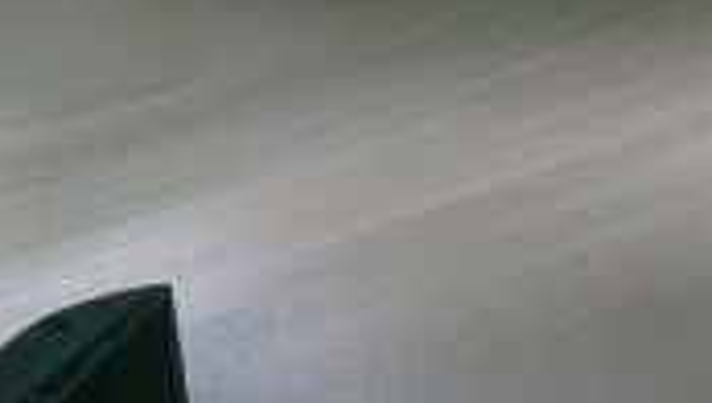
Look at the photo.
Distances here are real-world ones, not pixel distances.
The spot at (113, 363) and the spot at (39, 191): distance? A rough figure will do.
0.06 metres
What's the camera-distance offset of the spot at (553, 104) beyond the spot at (113, 363)?
(A) 0.04 metres (B) 0.02 metres
A
Give me the difference in range between the spot at (39, 191) and the spot at (323, 376), the first being farther. A rough figure will do.
0.02 metres
If I'm looking through this camera, how far away is the spot at (318, 380)?
(A) 0.11 metres (B) 0.03 metres (C) 0.05 metres
A
I want to know how far the spot at (553, 104) is from the spot at (257, 343).
(A) 0.11 metres (B) 0.05 metres (C) 0.24 metres (D) 0.53 metres
B
depth of the spot at (257, 343)
(A) 0.20 metres (B) 0.11 metres (C) 0.04 metres (D) 0.06 metres
B
Depth to the spot at (570, 285), please.
(A) 0.06 metres (B) 0.11 metres
B
